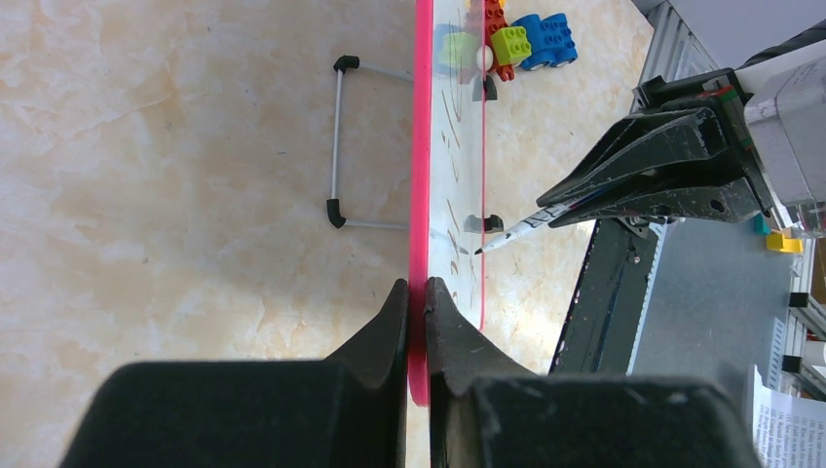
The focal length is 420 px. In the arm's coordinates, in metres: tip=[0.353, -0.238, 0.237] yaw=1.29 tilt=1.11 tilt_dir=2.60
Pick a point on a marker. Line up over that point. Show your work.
Marker: pixel (548, 214)
Going straight down, the gripper lands at: (296, 299)
Error right in the image ~ 0.135 m
Error up in the image ~ 0.056 m
Image right, in the arm's axes = (cos(yaw), sin(yaw)) = (cos(1.29), sin(1.29)) = (0.277, 0.961)
Image up, in the arm's axes = (-sin(yaw), cos(yaw)) = (-0.961, 0.277)
Move = error right * image right + error up * image up = 0.135 * (0.277, 0.961) + 0.056 * (-0.961, 0.277) = (-0.016, 0.145) m
Target = tip + move = (0.353, -0.238) + (-0.016, 0.145) = (0.337, -0.093) m
Distance to move = sqrt((-0.016)**2 + 0.145**2) = 0.146 m
Lined up before the move (within 0.02 m)? 0.146 >= 0.02, so no
